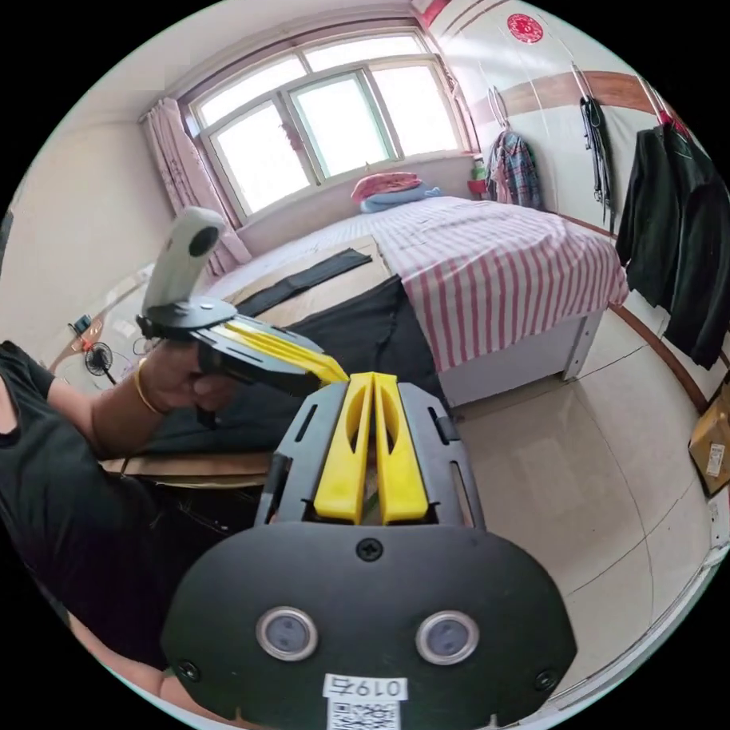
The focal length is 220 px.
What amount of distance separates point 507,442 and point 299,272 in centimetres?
137.7

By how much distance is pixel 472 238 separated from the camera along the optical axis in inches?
30.38

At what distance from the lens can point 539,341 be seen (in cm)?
85.7

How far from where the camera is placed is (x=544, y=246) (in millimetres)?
593

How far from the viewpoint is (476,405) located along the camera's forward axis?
3.931 ft

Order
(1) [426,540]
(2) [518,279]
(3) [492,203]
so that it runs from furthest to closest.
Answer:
(3) [492,203] > (2) [518,279] > (1) [426,540]

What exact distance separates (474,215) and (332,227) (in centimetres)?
212.4

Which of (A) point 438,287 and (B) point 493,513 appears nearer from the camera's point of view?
(A) point 438,287

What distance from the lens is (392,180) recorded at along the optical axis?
2.258 metres

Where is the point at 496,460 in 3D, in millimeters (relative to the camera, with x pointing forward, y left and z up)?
(938, -658, -468)

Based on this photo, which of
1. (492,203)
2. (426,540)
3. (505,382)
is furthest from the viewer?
(492,203)

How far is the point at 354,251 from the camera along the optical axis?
3.326ft

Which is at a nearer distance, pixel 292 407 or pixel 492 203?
pixel 292 407

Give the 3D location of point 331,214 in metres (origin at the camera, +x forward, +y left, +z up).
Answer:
(2.948, 0.515, 2.276)

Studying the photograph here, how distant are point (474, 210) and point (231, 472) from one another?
1676mm

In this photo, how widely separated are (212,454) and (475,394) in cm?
112.9

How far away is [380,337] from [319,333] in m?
0.148

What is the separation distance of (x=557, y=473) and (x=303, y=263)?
5.803 feet

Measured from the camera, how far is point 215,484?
0.294m

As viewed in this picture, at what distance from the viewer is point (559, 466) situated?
0.769 m

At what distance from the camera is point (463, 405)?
4.044ft

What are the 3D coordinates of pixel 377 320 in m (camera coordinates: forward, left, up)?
(0.475, -0.027, 0.096)

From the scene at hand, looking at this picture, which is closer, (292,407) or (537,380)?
(292,407)
